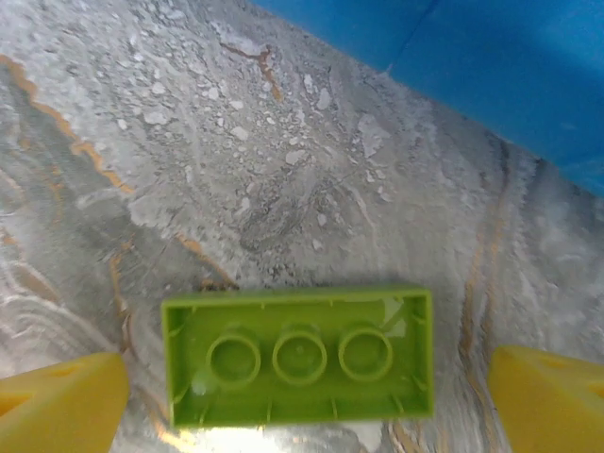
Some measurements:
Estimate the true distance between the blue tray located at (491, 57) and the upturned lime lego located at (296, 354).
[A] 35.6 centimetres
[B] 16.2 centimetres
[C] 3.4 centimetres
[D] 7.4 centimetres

D

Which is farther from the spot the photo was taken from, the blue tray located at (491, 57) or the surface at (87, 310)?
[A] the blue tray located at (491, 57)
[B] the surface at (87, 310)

B

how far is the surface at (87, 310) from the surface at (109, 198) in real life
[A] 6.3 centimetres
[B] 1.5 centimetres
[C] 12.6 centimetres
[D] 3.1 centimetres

D

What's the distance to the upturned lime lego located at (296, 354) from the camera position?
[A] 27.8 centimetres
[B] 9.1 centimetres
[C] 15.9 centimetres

B

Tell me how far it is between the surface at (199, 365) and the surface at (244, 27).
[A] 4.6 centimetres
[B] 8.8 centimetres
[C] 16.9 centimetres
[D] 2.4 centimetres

B

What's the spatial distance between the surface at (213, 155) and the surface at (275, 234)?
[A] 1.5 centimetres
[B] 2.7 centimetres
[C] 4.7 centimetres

B

